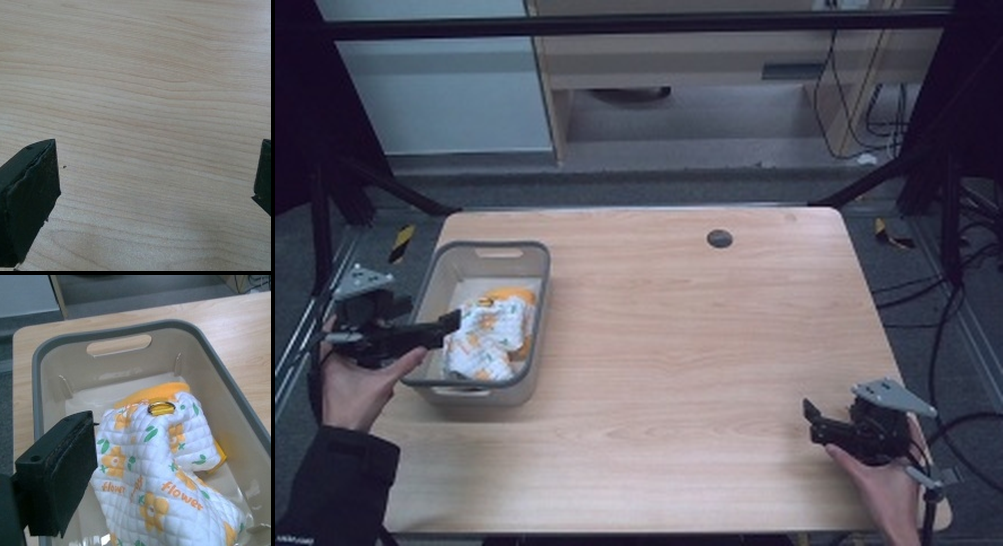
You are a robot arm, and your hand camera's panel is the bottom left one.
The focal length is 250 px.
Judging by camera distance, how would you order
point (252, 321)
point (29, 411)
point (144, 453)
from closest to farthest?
point (144, 453) → point (29, 411) → point (252, 321)

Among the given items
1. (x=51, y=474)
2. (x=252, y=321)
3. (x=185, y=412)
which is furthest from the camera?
(x=252, y=321)

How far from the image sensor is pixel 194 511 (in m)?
0.163

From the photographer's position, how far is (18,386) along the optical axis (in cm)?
36.9

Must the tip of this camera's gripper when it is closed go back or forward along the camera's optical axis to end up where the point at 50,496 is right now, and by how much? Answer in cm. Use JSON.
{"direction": "back", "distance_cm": 4.4}

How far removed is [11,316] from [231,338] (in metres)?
1.326

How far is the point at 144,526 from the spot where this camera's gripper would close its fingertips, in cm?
10.8

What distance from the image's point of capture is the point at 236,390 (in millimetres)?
238

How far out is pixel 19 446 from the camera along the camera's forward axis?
1.021 ft

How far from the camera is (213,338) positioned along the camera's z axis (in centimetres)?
42.3

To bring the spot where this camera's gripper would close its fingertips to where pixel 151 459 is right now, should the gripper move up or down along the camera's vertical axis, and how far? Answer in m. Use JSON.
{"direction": "down", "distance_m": 0.030}

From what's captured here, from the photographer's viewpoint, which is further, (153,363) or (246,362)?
(246,362)

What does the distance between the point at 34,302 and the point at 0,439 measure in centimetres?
75.8

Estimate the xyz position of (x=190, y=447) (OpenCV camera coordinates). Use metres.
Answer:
(0.053, 0.035, 0.230)

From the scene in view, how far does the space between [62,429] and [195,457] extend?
0.175 m

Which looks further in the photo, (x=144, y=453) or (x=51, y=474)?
(x=144, y=453)

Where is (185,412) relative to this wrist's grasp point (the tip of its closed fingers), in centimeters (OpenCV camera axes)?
(2.6, -0.6, 12.0)

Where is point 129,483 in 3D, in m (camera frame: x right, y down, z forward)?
(-0.005, 0.063, 0.212)

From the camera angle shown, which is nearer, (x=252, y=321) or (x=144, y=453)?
(x=144, y=453)

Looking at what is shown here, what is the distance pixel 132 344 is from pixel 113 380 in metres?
0.092

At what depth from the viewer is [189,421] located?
0.237m

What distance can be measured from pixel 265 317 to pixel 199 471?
1.198 feet

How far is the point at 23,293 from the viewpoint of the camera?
130.5cm

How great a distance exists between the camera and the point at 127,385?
360mm

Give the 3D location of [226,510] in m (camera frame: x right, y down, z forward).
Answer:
(0.078, 0.085, 0.201)

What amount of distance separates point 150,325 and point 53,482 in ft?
0.883

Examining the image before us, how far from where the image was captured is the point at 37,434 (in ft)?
0.703
